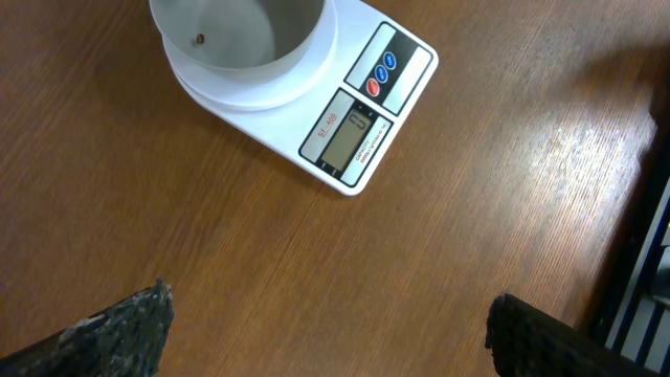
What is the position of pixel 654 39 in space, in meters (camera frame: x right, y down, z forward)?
(0.311, -0.146, 0.329)

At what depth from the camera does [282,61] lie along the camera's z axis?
0.227m

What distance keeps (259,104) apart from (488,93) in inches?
8.23

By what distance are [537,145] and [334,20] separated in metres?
0.214

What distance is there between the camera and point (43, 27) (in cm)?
31.2

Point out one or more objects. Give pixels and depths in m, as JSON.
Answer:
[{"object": "scale", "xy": [361, 137], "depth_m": 0.288}]

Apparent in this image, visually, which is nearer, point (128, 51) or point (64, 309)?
point (64, 309)

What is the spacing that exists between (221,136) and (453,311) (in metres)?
0.252

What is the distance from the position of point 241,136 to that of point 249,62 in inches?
2.59

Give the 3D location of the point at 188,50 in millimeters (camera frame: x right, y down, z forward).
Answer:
(-111, -104, 255)

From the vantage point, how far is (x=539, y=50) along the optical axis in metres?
0.323

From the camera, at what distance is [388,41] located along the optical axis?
0.297 metres

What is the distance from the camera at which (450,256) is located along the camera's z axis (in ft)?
0.963

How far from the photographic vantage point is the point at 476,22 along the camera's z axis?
1.066 feet

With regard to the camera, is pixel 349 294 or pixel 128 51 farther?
pixel 128 51

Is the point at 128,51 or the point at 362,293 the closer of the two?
the point at 362,293

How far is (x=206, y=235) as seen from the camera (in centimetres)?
28.9

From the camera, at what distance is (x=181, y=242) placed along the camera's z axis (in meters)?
0.288
